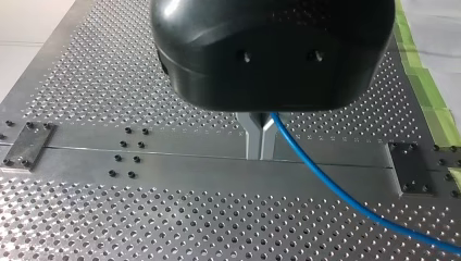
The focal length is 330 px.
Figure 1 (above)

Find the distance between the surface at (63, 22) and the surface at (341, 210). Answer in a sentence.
The Euclidean distance from the surface at (63, 22) to the surface at (341, 210) measures 0.752 m.
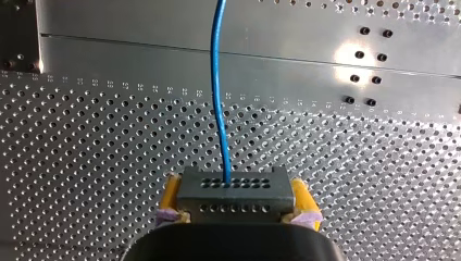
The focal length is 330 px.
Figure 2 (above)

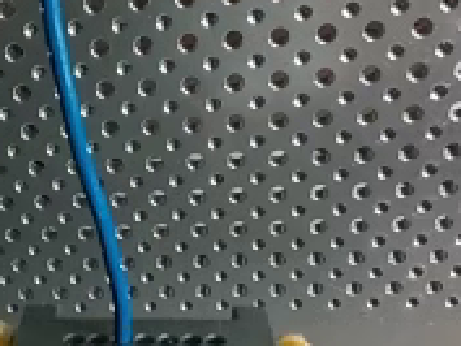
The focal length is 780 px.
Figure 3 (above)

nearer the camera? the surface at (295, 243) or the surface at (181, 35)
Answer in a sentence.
For the surface at (295, 243) versus the surface at (181, 35), closer to the camera is the surface at (181, 35).
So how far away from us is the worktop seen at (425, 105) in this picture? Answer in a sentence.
In camera coordinates, the worktop seen at (425, 105) has a depth of 0.373 m.
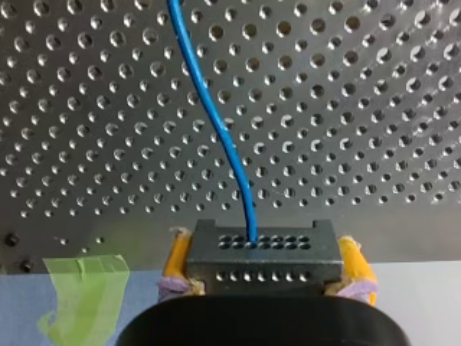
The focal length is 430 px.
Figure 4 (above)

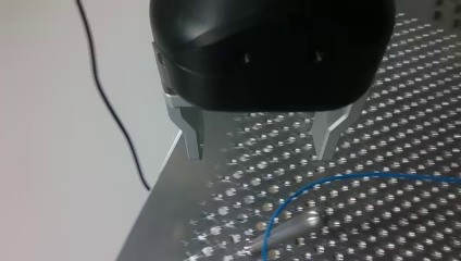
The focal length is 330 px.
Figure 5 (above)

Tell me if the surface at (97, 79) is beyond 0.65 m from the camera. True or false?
false
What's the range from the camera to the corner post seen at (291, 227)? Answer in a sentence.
The corner post seen at (291, 227) is at a depth of 0.203 m.
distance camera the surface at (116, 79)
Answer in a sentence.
The z-distance from the camera to the surface at (116, 79) is 0.363 m.
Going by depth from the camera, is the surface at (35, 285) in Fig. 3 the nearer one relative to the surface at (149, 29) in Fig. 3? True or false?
false
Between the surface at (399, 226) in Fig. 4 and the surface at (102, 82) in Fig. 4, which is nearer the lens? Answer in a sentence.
Of the surface at (102, 82) in Fig. 4 and the surface at (399, 226) in Fig. 4, the shallower in depth is the surface at (102, 82) in Fig. 4.
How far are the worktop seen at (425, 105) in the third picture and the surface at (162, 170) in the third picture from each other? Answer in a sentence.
The worktop seen at (425, 105) in the third picture and the surface at (162, 170) in the third picture sit about 0.125 m from each other.
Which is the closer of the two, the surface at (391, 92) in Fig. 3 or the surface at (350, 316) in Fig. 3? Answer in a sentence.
Of the two, the surface at (391, 92) in Fig. 3 and the surface at (350, 316) in Fig. 3, the one nearest the camera is the surface at (391, 92) in Fig. 3.
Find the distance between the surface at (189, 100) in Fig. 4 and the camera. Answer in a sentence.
The camera sees the surface at (189, 100) in Fig. 4 at a depth of 0.289 m.
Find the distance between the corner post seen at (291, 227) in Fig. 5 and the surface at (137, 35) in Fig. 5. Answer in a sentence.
From the corner post seen at (291, 227) in Fig. 5 to the surface at (137, 35) in Fig. 5 it is 0.298 m.
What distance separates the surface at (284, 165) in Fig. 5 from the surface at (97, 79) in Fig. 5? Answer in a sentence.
The vector from the surface at (284, 165) in Fig. 5 to the surface at (97, 79) in Fig. 5 has a length of 0.221 m.
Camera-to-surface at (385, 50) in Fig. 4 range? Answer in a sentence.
The surface at (385, 50) in Fig. 4 sits 0.265 m from the camera.
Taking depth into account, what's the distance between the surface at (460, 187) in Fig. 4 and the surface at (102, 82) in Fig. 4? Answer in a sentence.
The surface at (460, 187) in Fig. 4 and the surface at (102, 82) in Fig. 4 are 0.259 m apart.
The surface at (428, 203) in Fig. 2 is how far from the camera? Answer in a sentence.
Looking through the camera, the surface at (428, 203) in Fig. 2 is about 0.502 m away.
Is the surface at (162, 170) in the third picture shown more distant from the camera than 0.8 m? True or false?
false
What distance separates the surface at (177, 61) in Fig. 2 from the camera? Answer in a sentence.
From the lens, the surface at (177, 61) in Fig. 2 is about 0.433 m away.
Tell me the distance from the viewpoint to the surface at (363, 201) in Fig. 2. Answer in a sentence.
The surface at (363, 201) in Fig. 2 appears at a camera distance of 0.500 m.
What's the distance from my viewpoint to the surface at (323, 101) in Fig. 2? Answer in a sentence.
The surface at (323, 101) in Fig. 2 has a depth from the camera of 0.451 m.
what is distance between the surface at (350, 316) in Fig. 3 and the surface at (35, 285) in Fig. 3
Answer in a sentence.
The 3D distance between the surface at (350, 316) in Fig. 3 and the surface at (35, 285) in Fig. 3 comes to 0.174 m.
